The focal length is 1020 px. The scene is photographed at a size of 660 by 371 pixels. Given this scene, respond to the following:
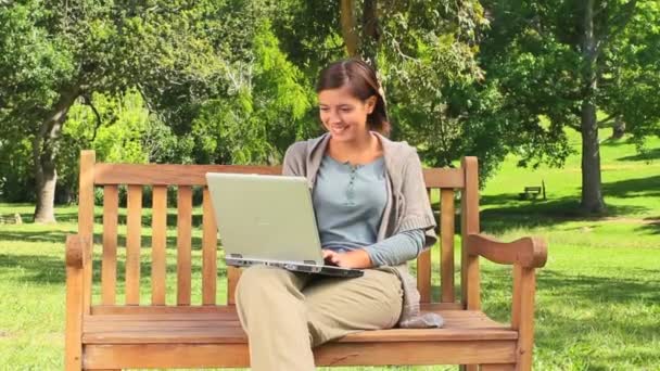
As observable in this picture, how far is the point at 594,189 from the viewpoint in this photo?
117 feet

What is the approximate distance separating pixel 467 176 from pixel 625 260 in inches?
702

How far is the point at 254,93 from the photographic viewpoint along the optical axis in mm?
30438

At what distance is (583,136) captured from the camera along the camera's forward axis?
34906 mm

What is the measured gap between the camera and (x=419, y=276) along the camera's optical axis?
182 inches

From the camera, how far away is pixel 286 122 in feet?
96.9

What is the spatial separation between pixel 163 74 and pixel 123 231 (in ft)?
13.4

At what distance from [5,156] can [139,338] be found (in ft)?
112

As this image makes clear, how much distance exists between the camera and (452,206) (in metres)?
4.67

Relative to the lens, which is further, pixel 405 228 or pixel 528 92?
pixel 528 92

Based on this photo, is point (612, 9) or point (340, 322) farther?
point (612, 9)

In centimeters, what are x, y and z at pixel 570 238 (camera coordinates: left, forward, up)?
(-713, 3034, -156)

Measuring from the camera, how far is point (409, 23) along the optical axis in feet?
53.0

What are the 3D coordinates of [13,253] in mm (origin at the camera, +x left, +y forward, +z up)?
(5592, 18094, -1199)

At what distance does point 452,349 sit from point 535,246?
0.48 metres

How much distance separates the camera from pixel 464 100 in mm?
32406

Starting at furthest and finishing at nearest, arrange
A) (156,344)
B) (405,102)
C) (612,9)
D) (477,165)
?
(612,9)
(405,102)
(477,165)
(156,344)

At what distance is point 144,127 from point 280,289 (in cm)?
3217

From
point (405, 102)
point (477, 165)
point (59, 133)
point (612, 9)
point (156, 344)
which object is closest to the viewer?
point (156, 344)

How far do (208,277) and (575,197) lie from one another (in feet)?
126

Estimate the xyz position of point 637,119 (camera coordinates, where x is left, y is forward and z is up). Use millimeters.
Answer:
(-9825, 32688, 2097)

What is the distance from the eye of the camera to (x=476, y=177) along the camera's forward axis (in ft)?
15.0

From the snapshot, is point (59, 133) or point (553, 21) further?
point (553, 21)
